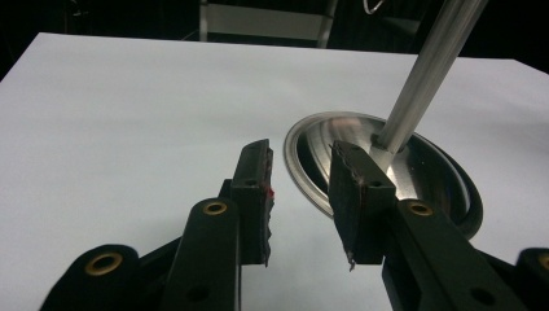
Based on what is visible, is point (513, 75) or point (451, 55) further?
point (513, 75)

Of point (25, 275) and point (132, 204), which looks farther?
point (132, 204)

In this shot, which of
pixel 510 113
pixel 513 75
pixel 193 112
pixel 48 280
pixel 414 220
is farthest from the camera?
pixel 513 75

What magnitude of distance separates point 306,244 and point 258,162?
0.269 feet

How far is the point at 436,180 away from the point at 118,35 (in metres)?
1.917

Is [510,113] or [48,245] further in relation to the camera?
[510,113]

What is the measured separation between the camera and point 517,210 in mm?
203

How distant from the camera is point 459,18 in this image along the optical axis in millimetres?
146

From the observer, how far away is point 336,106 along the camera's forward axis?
282mm

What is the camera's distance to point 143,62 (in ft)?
0.938

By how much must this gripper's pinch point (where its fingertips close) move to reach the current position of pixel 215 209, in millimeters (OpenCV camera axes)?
(-25, 12, -40)

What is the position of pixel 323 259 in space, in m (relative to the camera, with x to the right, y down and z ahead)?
(0.025, 0.054, 0.146)

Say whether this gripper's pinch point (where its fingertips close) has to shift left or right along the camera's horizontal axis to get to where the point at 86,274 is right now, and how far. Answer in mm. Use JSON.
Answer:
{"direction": "left", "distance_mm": 46}

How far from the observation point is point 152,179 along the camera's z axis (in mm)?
169

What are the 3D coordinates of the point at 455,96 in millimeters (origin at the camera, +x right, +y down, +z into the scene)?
(233, -77, 361)

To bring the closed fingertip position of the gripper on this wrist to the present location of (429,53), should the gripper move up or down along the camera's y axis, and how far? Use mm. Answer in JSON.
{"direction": "up", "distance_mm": 61}

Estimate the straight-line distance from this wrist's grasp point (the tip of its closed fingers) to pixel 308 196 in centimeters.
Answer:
7.0

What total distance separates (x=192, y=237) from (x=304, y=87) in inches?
10.47

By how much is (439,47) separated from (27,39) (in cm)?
146.8

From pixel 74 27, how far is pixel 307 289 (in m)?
1.497

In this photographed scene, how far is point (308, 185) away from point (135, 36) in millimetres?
1724

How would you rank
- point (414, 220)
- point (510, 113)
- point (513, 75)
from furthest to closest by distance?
point (513, 75), point (510, 113), point (414, 220)

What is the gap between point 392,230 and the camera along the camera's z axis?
0.231ft

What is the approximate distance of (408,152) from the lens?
22.0 centimetres

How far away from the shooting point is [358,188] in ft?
0.249

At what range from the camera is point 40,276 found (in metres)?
0.117

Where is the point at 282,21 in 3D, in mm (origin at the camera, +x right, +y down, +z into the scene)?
(48, -774, 1615)
